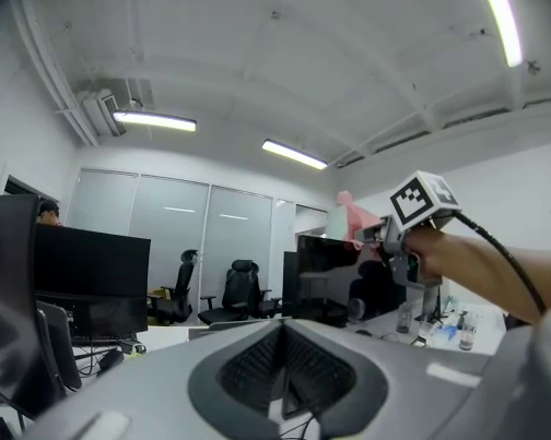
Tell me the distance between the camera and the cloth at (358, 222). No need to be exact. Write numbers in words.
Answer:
Thirty-three centimetres.
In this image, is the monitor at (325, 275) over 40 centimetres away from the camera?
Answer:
Nope.
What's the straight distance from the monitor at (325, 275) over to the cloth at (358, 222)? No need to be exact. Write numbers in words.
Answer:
Fourteen centimetres.
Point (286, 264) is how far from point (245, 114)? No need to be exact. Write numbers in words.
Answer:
Three hundred three centimetres.
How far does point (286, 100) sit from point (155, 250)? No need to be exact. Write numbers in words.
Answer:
Three hundred six centimetres.
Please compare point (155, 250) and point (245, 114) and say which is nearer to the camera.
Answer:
Point (155, 250).
